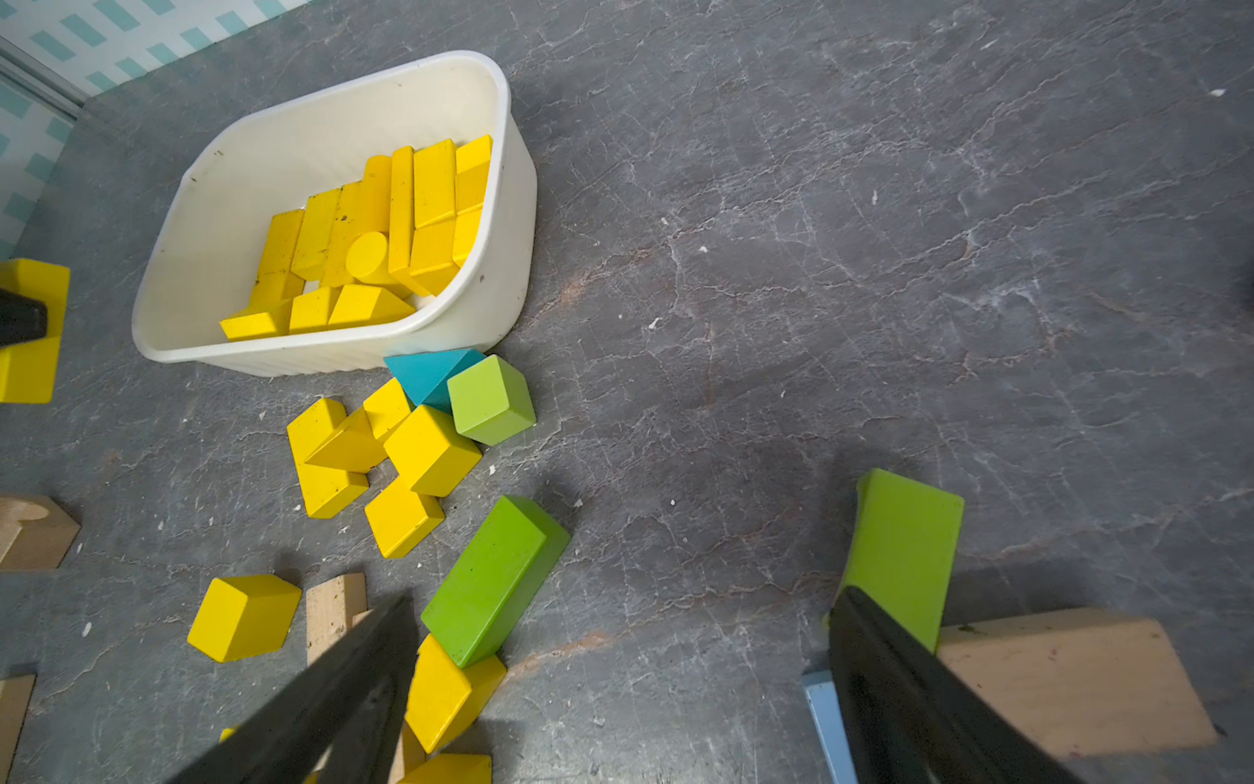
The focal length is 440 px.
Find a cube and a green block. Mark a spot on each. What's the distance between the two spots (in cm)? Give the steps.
Cube: pixel (245, 613), depth ~ 22.0 cm
Green block: pixel (490, 396), depth ~ 21.5 cm
Difference in the image plane ~ 16.1 cm
Depth difference = 22.0 - 21.5 = 0.5 cm
Distance = sqrt(difference in the image plane**2 + depth difference**2) = sqrt(16.1**2 + 0.5**2) = 16.1 cm
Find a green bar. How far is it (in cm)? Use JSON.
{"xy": [903, 548], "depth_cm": 15.0}
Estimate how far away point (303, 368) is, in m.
0.27
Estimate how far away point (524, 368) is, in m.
0.25
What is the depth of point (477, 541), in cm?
19.7
